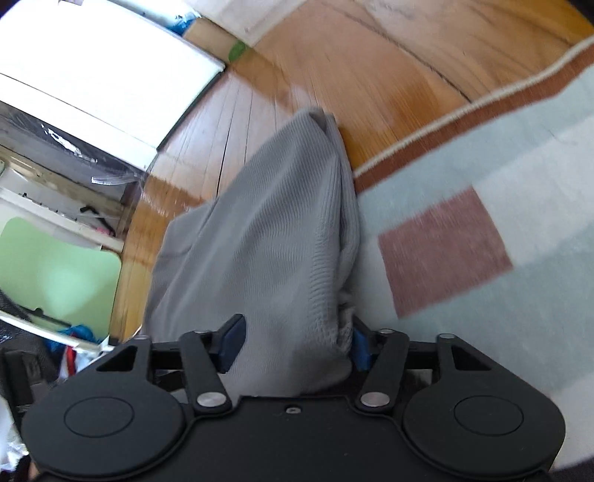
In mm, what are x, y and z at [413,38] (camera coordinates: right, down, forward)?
(129, -228, 202)

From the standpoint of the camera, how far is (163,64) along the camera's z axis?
37.27 inches

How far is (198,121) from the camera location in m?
0.850

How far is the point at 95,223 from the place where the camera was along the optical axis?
194.4 centimetres

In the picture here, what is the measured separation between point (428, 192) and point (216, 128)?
1.869ft

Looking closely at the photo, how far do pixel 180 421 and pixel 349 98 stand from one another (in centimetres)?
28.8

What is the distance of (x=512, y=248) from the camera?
10.1 cm

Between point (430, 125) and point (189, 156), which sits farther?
point (189, 156)

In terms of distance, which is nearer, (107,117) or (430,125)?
(430,125)

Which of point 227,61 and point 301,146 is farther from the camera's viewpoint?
point 227,61

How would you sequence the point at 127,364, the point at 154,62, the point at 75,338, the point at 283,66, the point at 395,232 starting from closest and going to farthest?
the point at 127,364 < the point at 395,232 < the point at 283,66 < the point at 75,338 < the point at 154,62

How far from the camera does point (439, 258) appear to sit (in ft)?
0.428

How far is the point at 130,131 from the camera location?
1294 mm

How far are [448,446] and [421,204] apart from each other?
13.9 centimetres

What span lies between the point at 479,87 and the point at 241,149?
0.338 meters

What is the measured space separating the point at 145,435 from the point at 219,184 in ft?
1.324

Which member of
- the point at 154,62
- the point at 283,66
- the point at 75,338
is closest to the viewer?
the point at 283,66

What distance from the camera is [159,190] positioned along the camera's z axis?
0.858 m

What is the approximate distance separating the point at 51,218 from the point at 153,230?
2.145ft

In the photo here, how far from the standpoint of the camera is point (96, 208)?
1979 mm

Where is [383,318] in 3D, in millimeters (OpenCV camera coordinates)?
(51, 34, 144)

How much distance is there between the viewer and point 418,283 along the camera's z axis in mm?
135

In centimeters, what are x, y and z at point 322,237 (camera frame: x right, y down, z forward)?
(2.0, -1.2, 16.6)
